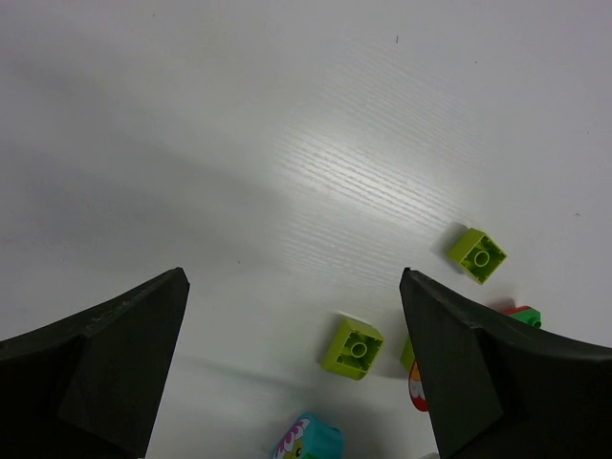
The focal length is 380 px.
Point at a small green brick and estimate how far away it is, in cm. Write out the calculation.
Location: (356, 344)
Edges: (341, 374), (366, 324)
Size in pixels = √((366 - 341)² + (374 - 324)²) = 56 px
True size ≈ 4.4 cm
Distance = focal length × true size / size in pixels = 380 × 4.4 / 56 = 29.9 cm
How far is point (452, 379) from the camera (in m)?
0.098
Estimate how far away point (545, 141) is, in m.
0.306
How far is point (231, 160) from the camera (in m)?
0.260
